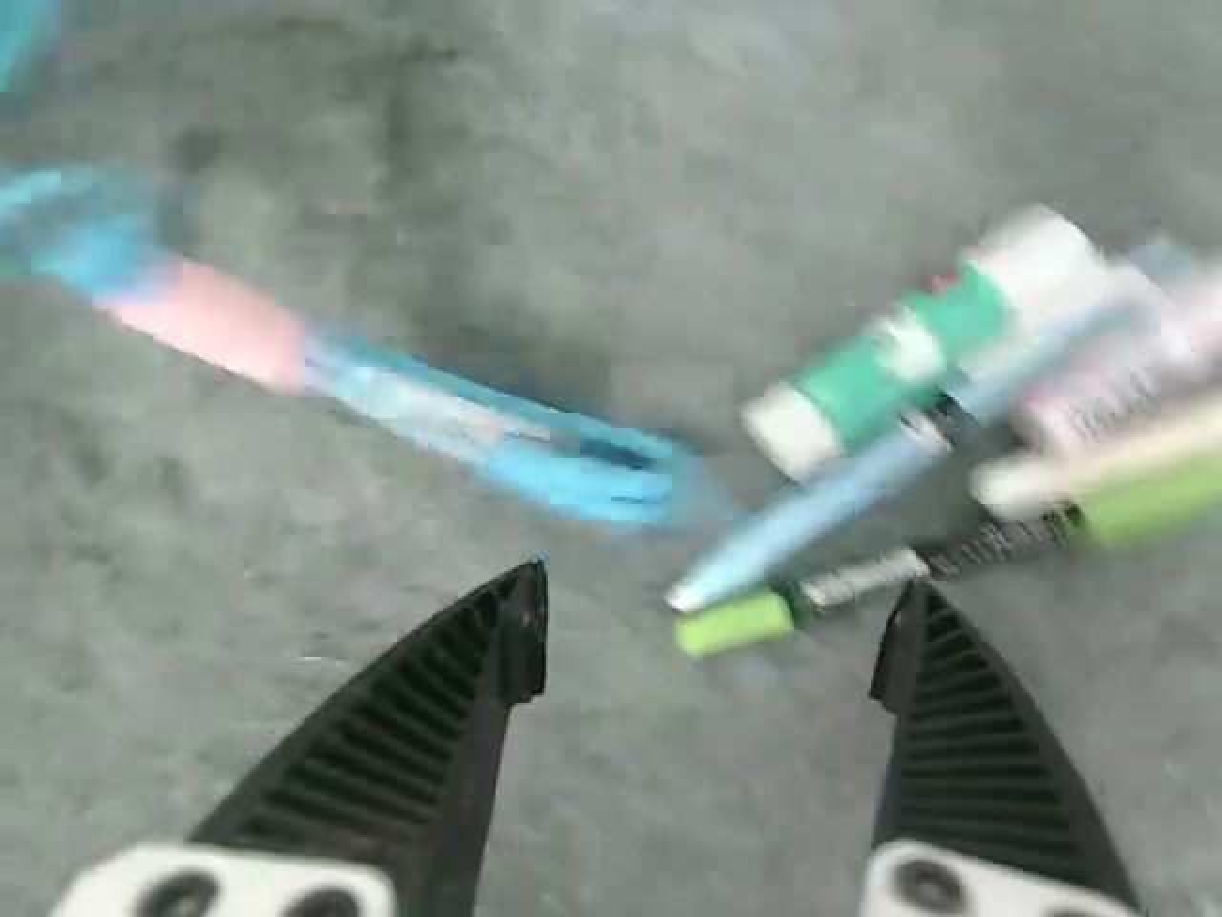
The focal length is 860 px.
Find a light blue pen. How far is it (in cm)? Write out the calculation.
Pixel: (871, 476)
Edges: (682, 611), (1177, 248)
Size in pixels = sqrt((1177 - 682)^2 + (611 - 248)^2) = 614 px
Actual size ≈ 14.7 cm
Depth = focal length * actual size / size in pixels = 860 * 14.7 / 614 = 20.6 cm
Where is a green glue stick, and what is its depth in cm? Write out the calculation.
Pixel: (1016, 281)
Edges: (766, 451), (1087, 237)
Size in pixels = sqrt((1087 - 766)^2 + (451 - 237)^2) = 386 px
Actual size ≈ 8.6 cm
Depth = focal length * actual size / size in pixels = 860 * 8.6 / 386 = 19.2 cm
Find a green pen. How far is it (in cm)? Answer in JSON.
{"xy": [1135, 511], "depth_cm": 20.2}
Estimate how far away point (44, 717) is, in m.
0.200
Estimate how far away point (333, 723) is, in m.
0.093
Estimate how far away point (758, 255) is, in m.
0.199
